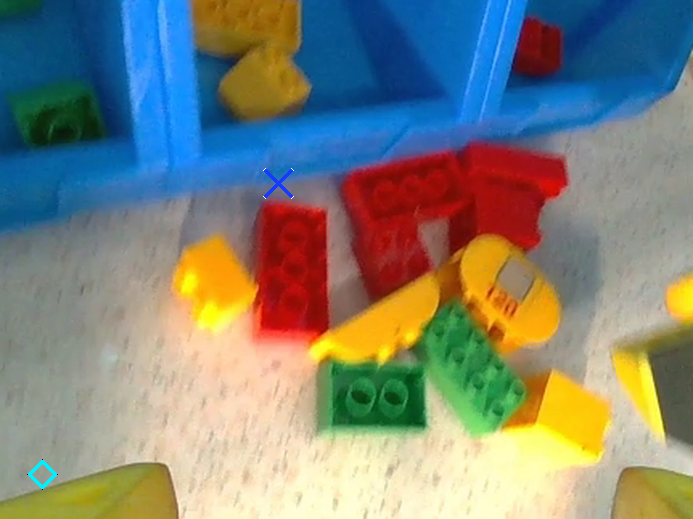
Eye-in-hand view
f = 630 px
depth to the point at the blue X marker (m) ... 0.329
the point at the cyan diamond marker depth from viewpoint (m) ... 0.252
